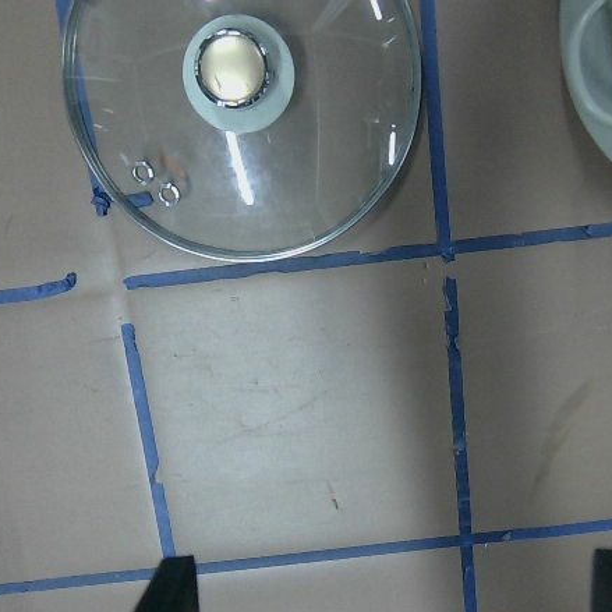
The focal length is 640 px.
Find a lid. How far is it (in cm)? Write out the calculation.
Pixel: (254, 119)
Opposite edges: (74, 130), (414, 130)
Apparent size = 414 - 74 = 340 px
Actual size ≈ 23.4 cm
Depth = focal length * actual size / apparent size = 640 * 23.4 / 340 = 44.0 cm
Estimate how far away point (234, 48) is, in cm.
37.8
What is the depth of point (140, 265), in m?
0.468
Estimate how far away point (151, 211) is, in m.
0.460
